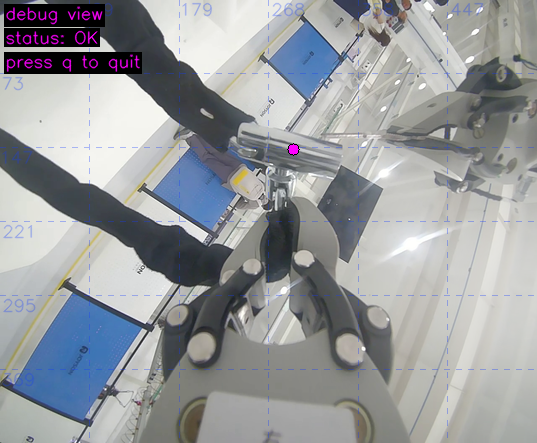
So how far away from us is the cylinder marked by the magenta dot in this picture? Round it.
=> 9 cm
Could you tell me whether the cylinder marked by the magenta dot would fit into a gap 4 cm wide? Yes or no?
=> yes
